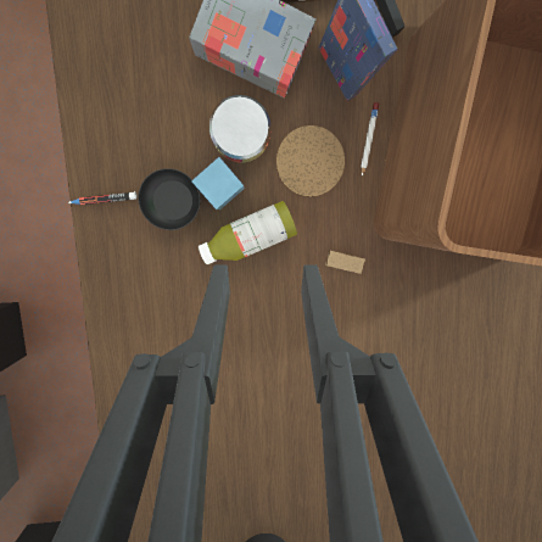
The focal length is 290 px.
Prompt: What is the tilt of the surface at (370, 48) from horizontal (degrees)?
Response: 90

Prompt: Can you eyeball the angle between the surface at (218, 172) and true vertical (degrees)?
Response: 90

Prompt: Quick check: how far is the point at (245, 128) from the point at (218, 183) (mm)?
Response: 85

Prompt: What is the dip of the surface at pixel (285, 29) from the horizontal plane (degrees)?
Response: 0

